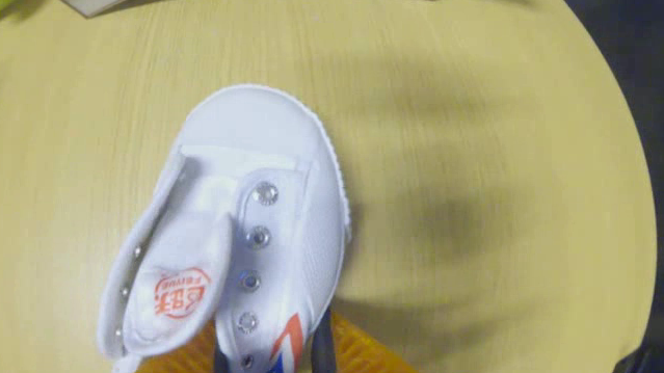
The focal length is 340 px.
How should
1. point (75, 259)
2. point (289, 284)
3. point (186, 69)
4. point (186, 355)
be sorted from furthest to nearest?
point (186, 69) → point (75, 259) → point (289, 284) → point (186, 355)

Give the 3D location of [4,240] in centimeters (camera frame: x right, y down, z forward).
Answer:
(-24.0, 4.6, 16.3)

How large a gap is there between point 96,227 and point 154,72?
130 millimetres

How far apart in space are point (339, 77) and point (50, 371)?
0.320m

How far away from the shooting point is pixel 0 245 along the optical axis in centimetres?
16.1

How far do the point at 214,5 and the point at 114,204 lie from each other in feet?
0.622

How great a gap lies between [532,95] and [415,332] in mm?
225

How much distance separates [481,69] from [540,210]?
0.129 m

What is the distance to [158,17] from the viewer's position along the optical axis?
0.216 metres

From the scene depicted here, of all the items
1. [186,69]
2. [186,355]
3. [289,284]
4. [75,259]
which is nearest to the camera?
[186,355]

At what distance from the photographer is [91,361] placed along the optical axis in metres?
0.153

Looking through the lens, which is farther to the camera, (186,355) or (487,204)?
(487,204)

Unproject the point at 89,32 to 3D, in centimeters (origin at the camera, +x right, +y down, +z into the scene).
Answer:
(-19.8, -15.5, 20.7)

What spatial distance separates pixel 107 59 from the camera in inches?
8.02

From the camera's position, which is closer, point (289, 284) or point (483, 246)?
point (289, 284)

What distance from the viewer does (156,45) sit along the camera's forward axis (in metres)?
0.210

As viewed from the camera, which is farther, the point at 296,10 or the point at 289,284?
the point at 296,10

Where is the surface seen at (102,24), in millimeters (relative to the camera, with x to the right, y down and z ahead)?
(-188, -163, 210)

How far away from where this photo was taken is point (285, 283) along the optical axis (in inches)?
4.89

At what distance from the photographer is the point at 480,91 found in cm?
23.1

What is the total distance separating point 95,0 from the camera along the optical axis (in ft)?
0.628

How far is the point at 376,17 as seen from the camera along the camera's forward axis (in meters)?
0.236

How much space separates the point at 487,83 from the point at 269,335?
0.794 ft
